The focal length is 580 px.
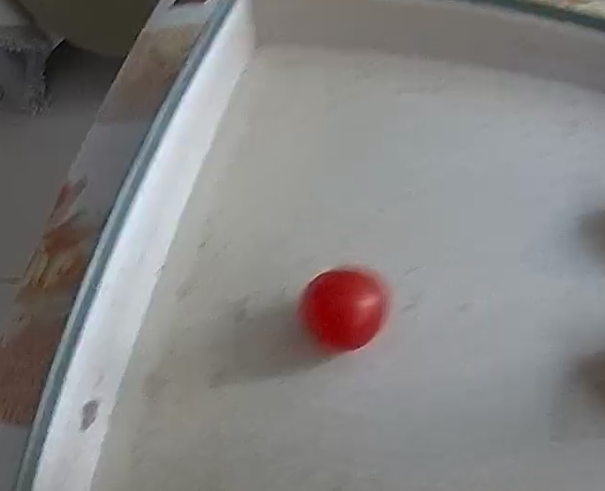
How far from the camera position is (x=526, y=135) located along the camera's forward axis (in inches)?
7.68

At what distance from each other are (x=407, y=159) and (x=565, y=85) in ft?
0.257

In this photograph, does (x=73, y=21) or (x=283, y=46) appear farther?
(x=73, y=21)

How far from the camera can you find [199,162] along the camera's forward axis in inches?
7.93

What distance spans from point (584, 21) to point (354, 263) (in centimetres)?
13.0

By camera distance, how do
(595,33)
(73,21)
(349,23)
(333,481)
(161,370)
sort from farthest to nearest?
(73,21) > (349,23) > (595,33) > (161,370) > (333,481)

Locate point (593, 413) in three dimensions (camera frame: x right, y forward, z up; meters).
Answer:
(0.080, 0.140, -0.042)

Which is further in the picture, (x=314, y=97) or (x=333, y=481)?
(x=314, y=97)

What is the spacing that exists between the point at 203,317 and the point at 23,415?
0.069 meters

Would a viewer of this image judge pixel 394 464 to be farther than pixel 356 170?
No

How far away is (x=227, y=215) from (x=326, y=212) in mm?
32

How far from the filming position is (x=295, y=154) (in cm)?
20.0

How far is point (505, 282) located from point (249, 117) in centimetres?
10.9

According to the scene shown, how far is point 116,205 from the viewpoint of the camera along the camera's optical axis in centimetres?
15.6

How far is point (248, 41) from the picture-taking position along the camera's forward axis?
0.226 m

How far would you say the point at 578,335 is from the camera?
15.3 centimetres

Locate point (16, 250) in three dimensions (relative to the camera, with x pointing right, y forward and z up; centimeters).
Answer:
(-49.1, 92.2, 1.5)

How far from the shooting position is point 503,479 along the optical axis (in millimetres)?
134

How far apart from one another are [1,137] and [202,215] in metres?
1.092

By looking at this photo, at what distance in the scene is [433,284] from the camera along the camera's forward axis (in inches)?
6.54

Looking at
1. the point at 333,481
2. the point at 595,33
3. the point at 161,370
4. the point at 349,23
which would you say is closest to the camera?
the point at 333,481

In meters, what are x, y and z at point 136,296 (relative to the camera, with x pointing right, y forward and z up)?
(-0.050, 0.169, -0.014)

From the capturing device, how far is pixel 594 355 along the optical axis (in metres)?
0.149
